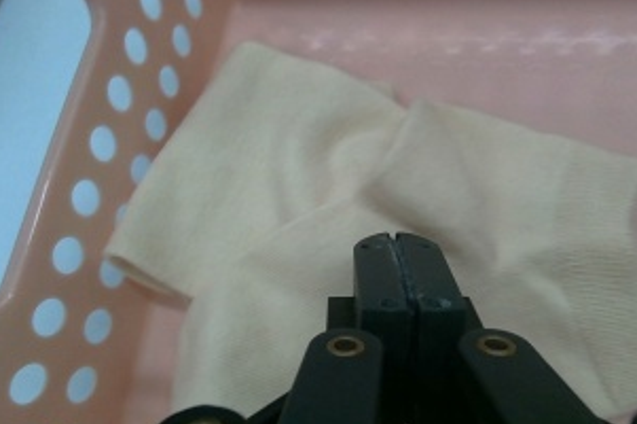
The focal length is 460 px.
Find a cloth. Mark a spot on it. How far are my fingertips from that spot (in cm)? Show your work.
Where the fingertips would meet: pixel (392, 274), depth ≈ 11.2 cm
Cloth: pixel (517, 196), depth ≈ 12.7 cm
Forward = object depth − fingertip depth = 12.7 − 11.2 = 1.5 cm
Right of the fingertips ≈ 3.6 cm
Down from the fingertips ≈ -2.1 cm
Straight-line distance = √(forward² + right² + down²) = √(1.5² + 3.6² + (-2.1)²) = 4.4 cm
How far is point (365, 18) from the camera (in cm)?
15.9
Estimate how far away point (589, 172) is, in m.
0.13
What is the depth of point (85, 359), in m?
0.12
